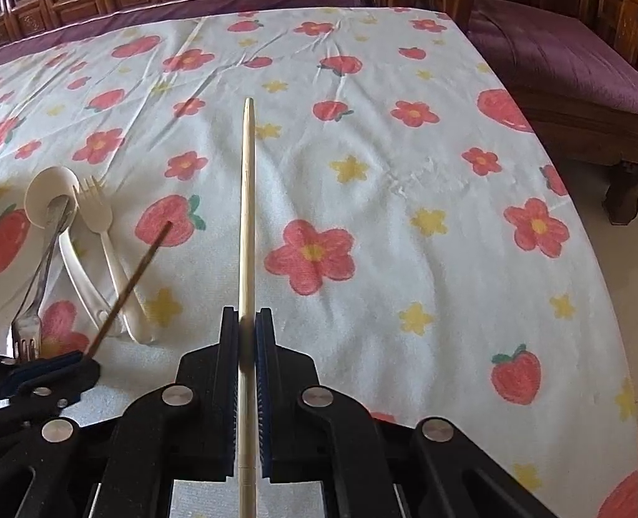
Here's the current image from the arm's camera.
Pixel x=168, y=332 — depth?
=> 8.2 inches.
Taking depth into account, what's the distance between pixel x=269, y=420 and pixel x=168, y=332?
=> 6.0 inches.
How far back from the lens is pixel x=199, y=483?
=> 6.3 inches.
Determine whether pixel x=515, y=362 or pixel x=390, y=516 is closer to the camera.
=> Pixel x=390, y=516.
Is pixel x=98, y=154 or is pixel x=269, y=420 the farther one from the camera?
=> Pixel x=98, y=154.
